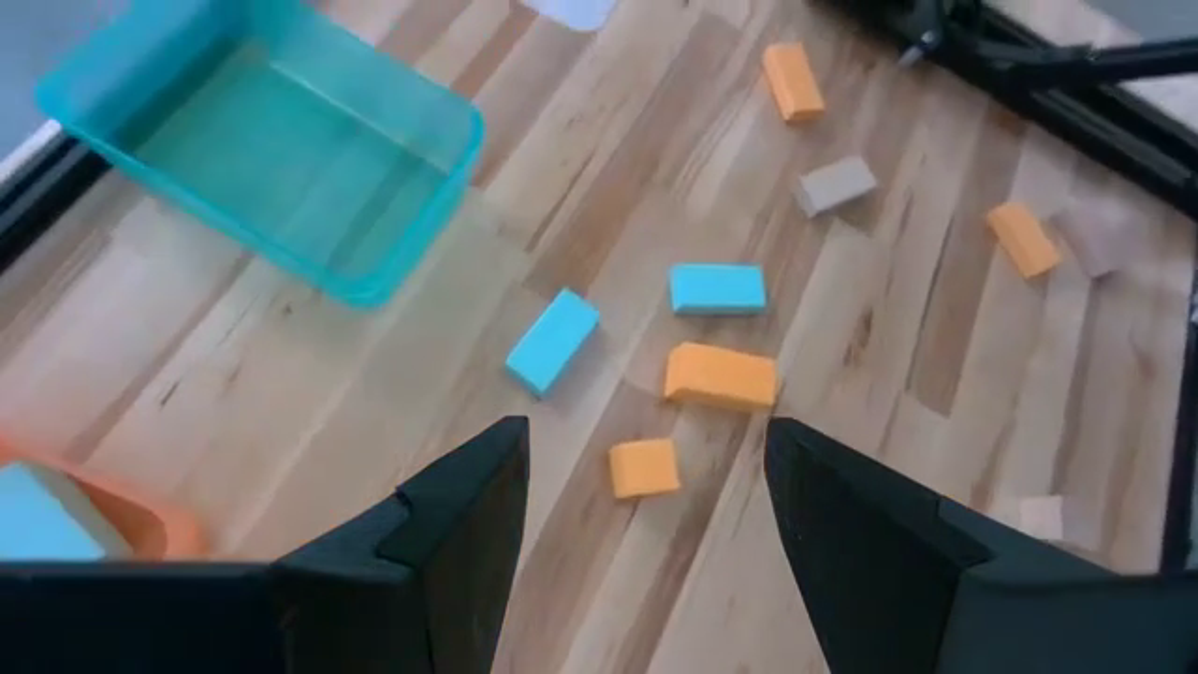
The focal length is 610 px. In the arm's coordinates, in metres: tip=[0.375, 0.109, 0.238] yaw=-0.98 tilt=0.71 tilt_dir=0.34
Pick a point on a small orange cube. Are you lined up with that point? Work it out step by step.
Small orange cube: at (642, 459)
Spot straight below the gripper: (531, 520)
Error right in the picture ≈ 0.058 m
Error up in the picture ≈ 0.031 m
Picture right, in the arm's axes = (cos(yaw), sin(yaw)) = (cos(-0.98), sin(-0.98)) = (0.557, -0.830)
Picture up, in the arm's axes = (-sin(yaw), cos(yaw)) = (0.830, 0.557)
Move = error right * picture right + error up * picture up = 0.058 * (0.557, -0.830) + 0.031 * (0.830, 0.557) = (0.058, -0.031) m
Target = tip + move = (0.375, 0.109) + (0.058, -0.031) = (0.433, 0.078) m
Length of the move = sqrt(0.058^2 + (-0.031)^2) = 0.066 m
Lined up (within 0.02 m)? 0.066 >= 0.02, so no
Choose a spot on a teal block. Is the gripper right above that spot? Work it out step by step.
Teal block: at (551, 343)
Spot straight below the gripper: (531, 520)
Error right in the picture ≈ 0.006 m
Error up in the picture ≈ 0.099 m
Picture right, in the arm's axes = (cos(yaw), sin(yaw)) = (cos(-0.98), sin(-0.98)) = (0.557, -0.830)
Picture up, in the arm's axes = (-sin(yaw), cos(yaw)) = (0.830, 0.557)
Move = error right * picture right + error up * picture up = 0.006 * (0.557, -0.830) + 0.099 * (0.830, 0.557) = (0.086, 0.050) m
Target = tip + move = (0.375, 0.109) + (0.086, 0.050) = (0.461, 0.159) m
Length of the move = sqrt(0.086^2 + 0.050^2) = 0.099 m
Lined up (within 0.02 m)? 0.099 >= 0.02, so no
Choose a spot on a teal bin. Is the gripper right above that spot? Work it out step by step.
Teal bin: at (289, 133)
Spot straight below the gripper: (531, 520)
Error right in the picture ≈ -0.160 m
Error up in the picture ≈ 0.228 m
Picture right, in the arm's axes = (cos(yaw), sin(yaw)) = (cos(-0.98), sin(-0.98)) = (0.557, -0.830)
Picture up, in the arm's axes = (-sin(yaw), cos(yaw)) = (0.830, 0.557)
Move = error right * picture right + error up * picture up = -0.160 * (0.557, -0.830) + 0.228 * (0.830, 0.557) = (0.100, 0.260) m
Target = tip + move = (0.375, 0.109) + (0.100, 0.260) = (0.475, 0.369) m
Length of the move = sqrt(0.100^2 + 0.260^2) = 0.279 m
Lined up (within 0.02 m)? 0.279 >= 0.02, so no
